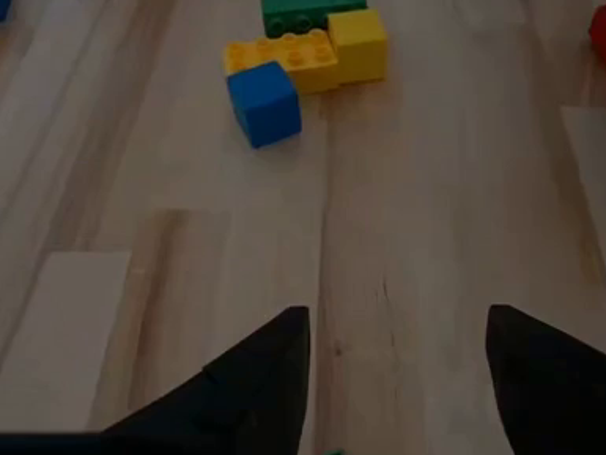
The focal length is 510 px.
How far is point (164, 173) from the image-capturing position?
28.6 centimetres

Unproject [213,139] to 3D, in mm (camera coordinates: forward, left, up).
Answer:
(298, 50, 50)

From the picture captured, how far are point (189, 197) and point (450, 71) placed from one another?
0.582ft

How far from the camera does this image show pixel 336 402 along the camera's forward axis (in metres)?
0.209

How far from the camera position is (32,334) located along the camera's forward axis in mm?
239

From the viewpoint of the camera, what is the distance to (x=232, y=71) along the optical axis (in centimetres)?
29.6

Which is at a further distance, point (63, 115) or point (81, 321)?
point (63, 115)

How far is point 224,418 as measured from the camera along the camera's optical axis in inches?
2.46

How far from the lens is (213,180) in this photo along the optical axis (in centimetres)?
28.1

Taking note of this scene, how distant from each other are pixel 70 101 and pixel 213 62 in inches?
3.49

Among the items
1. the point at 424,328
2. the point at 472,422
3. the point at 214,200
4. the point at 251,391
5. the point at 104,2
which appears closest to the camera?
the point at 251,391

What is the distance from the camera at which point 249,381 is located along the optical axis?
0.237 feet

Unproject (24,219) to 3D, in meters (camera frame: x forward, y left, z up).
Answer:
(0.276, 0.142, 0.004)

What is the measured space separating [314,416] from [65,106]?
23.9 cm

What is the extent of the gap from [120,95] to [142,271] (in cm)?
12.9

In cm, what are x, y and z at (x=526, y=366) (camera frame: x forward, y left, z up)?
(8.1, -3.7, -2.3)

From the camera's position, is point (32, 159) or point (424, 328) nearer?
point (424, 328)

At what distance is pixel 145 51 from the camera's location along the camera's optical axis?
0.346 m

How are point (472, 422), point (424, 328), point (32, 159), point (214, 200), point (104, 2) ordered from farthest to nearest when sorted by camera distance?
point (104, 2)
point (32, 159)
point (214, 200)
point (424, 328)
point (472, 422)

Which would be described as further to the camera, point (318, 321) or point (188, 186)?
point (188, 186)

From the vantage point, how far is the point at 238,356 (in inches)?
3.19

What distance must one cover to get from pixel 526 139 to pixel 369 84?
0.328ft

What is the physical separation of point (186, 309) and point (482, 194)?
159 millimetres
